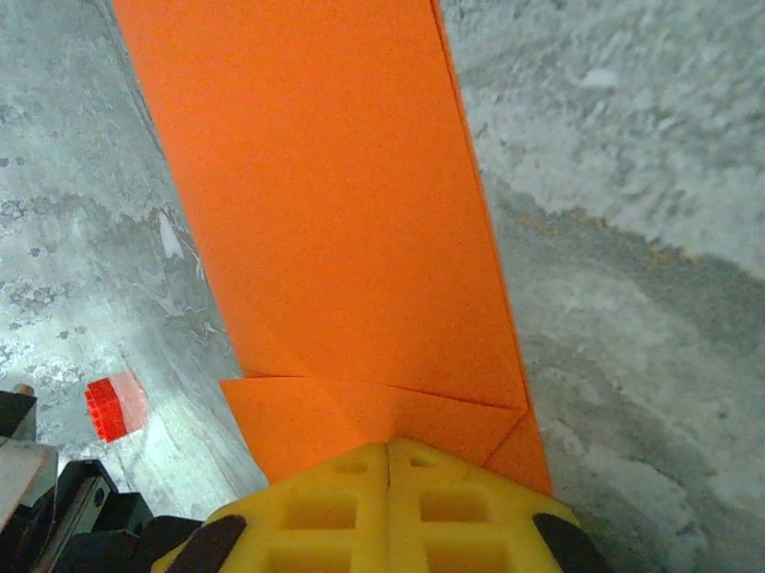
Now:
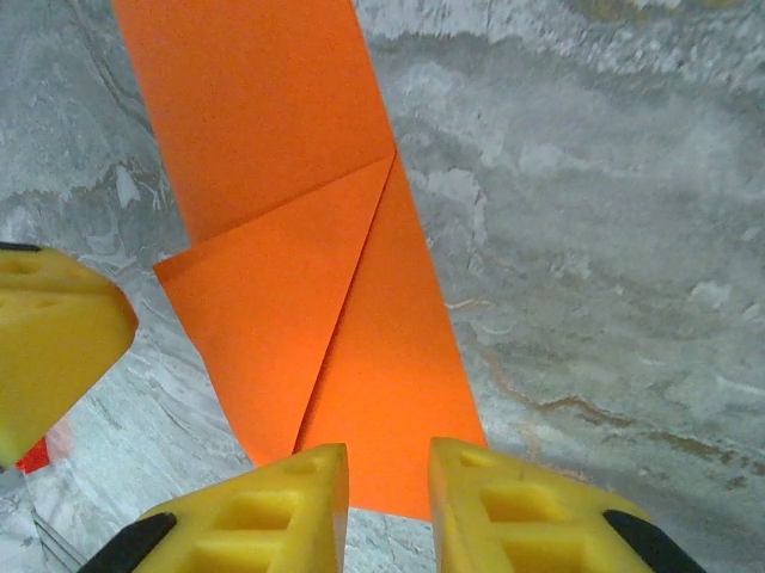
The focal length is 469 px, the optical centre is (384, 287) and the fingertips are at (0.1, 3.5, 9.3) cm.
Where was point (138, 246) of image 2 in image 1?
[184, 303]
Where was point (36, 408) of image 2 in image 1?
out of view
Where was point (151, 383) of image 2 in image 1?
[204, 435]
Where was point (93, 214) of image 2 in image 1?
[141, 248]
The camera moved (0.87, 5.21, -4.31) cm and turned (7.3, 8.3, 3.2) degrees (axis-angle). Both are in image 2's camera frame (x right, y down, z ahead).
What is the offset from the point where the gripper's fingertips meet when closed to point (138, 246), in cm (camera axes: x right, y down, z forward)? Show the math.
In image 1: (184, 303)
Lens distortion: small
Without the rotation = (184, 303) rotated by (-7.3, -8.3, -3.2) degrees = (97, 381)
Shift in y = 381 - 246 = 135 px
Pixels from centre = 381 - 287 = 94 px
Depth = (focal length * move down - pixels from centre * move ahead) / shift = (469 * 5.21 - 94 * (-4.31)) / 135 = (2443.49 - (-405.14)) / 135 = 2848.63 / 135 = 21.1 cm
Right of the camera = (x - centre x) * depth / focal length = (138 - 384) * 21.1 / 469 = -11.1 cm
Down from the camera = (y - centre y) * depth / focal length = (246 - 287) * 21.1 / 469 = -1.8 cm
From the fingertips = (right, down, depth) - fingertips = (-11.1, -1.8, 21.1) - (0.1, 3.5, 9.3) = (-11.2, -5.3, 11.8) cm
If I closed now, would that point be between the fingertips? no
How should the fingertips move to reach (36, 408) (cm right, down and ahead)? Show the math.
In image 1: out of view, so can't triangulate
Depth by eye ~ 10.7 cm
Right of the camera ~ -8.1 cm
Down from the camera ~ 2.8 cm
From the fingertips = (right, down, depth) - fingertips = (-8.1, 2.8, 10.7) - (0.1, 3.5, 9.3) = (-8.2, -0.7, 1.4) cm
If I closed now, would that point be between the fingertips? no
